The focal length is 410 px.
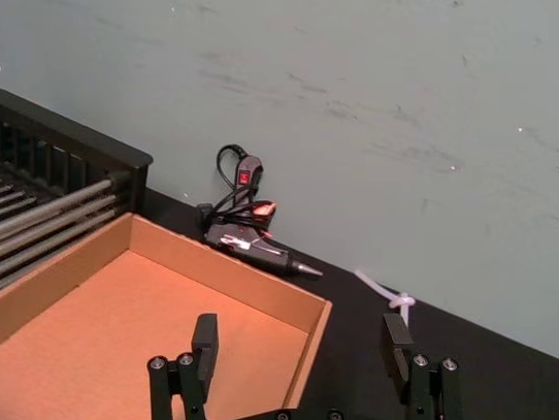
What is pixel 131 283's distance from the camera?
35.3cm

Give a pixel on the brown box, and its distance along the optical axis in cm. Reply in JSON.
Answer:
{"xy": [77, 343], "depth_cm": 28.9}

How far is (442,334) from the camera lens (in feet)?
1.315

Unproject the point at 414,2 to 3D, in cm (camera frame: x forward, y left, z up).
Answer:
(33.4, -11.3, 17.4)

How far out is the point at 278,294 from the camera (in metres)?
0.352

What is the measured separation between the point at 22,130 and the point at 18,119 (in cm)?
1.1

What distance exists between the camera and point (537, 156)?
347mm

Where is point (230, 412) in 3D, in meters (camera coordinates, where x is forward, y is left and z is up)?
(0.272, 0.033, -0.135)

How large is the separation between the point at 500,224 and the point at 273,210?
223 millimetres

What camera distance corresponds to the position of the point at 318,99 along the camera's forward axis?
39.2cm

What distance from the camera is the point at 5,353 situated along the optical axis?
269 mm

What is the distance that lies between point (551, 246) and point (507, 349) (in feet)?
0.380

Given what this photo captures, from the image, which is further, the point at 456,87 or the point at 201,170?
the point at 201,170

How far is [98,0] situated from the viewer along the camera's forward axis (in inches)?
17.14

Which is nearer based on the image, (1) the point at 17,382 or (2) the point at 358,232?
(1) the point at 17,382

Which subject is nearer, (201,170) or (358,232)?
(358,232)

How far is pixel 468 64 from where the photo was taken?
0.338 metres

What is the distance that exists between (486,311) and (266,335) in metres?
0.240
